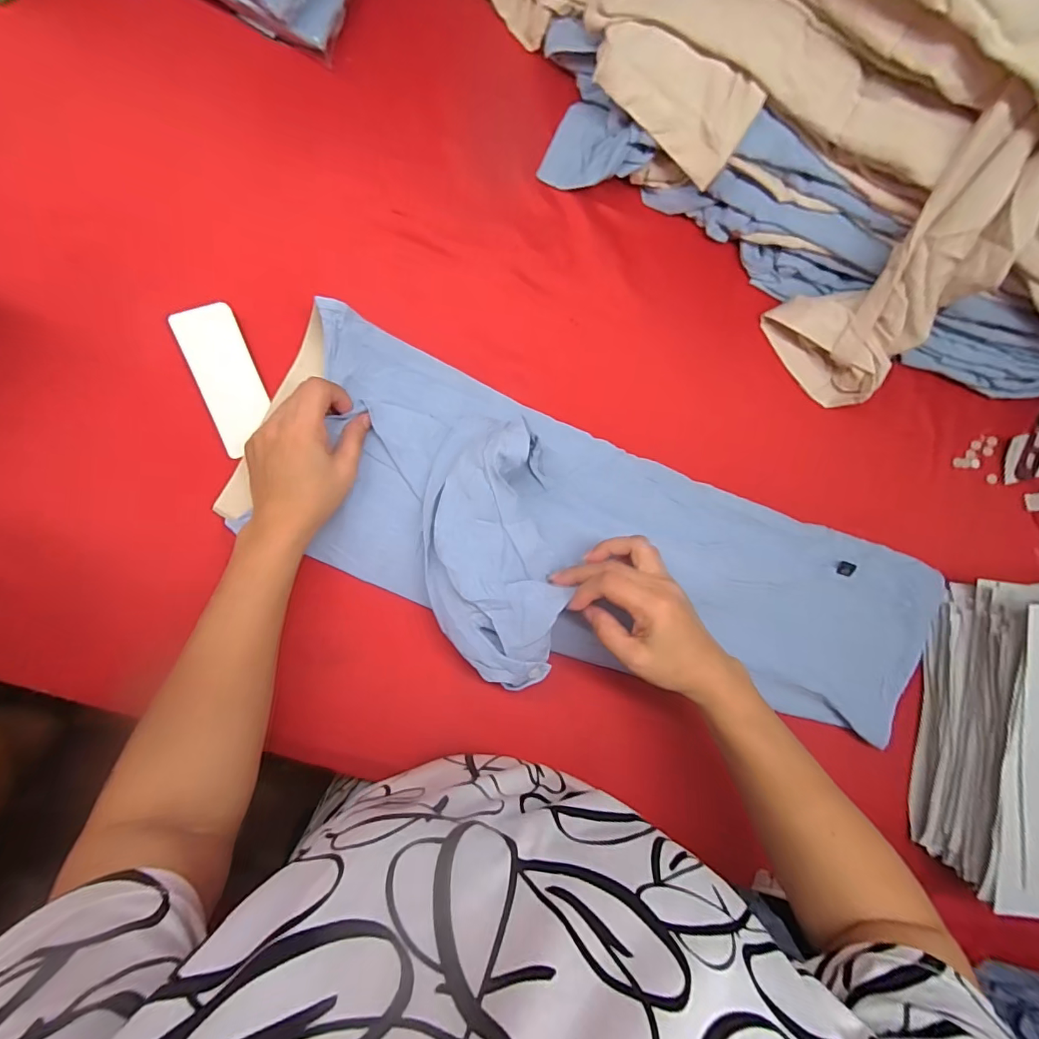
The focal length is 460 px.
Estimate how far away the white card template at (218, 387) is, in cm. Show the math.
Edge pixels: (176, 312), (241, 457)
Real size: about 13.3 cm
Size in the image = sqrt((241 - 176)^2 + (457 - 312)^2) = 159 px
Depth = focal length * real size / size in the image = 460 * 13.3 / 159 = 38.5 cm
